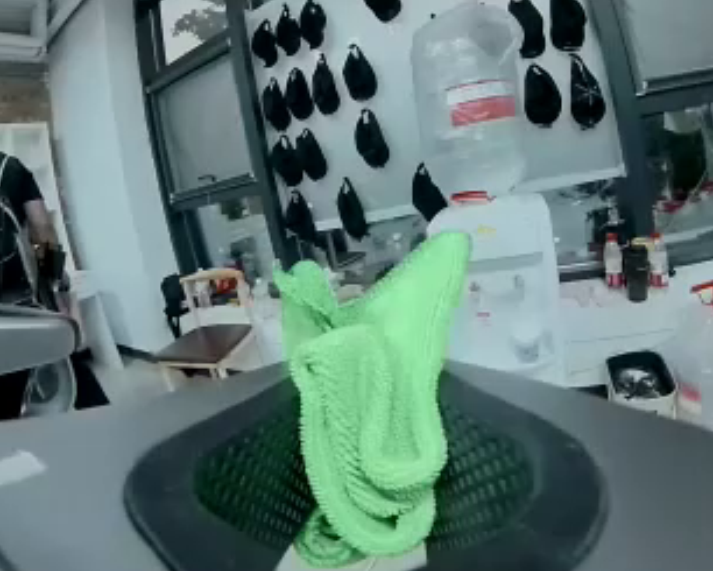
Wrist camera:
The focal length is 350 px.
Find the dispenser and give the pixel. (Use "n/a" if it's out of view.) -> (504, 276)
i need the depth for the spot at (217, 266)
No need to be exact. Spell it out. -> Two hundred twenty-eight centimetres.
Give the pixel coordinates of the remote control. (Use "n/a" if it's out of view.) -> n/a
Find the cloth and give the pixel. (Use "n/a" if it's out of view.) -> (366, 404)
